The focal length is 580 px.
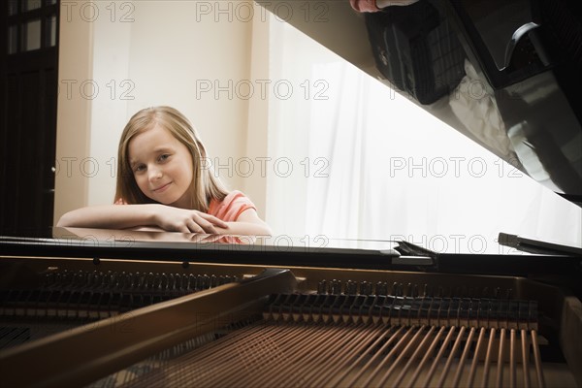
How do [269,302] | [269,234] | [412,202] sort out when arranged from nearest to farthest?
[269,302], [269,234], [412,202]

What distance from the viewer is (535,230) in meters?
3.34

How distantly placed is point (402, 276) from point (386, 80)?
22.2 inches

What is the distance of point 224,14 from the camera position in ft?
14.0

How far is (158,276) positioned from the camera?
1428 mm

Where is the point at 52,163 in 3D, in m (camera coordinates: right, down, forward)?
(-1.53, -0.20, 3.71)

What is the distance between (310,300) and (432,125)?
9.03 feet

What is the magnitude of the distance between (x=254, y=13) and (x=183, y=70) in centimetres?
70

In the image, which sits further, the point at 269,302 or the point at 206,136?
the point at 206,136

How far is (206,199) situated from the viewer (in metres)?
3.62

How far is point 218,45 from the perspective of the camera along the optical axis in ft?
13.8

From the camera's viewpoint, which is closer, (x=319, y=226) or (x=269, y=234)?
(x=269, y=234)

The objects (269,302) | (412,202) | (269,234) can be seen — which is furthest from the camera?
(412,202)

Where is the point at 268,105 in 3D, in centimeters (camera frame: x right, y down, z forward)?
(-17, -64, 418)

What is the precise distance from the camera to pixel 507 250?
1.46 m

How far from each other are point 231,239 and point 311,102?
8.07 feet

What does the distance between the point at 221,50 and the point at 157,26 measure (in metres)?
0.48

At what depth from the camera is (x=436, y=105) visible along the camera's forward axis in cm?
157

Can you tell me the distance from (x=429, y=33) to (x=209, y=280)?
752mm

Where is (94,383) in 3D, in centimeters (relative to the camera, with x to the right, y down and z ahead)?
(-24, 23, 69)

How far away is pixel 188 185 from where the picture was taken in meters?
3.57

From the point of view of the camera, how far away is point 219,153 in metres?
4.23
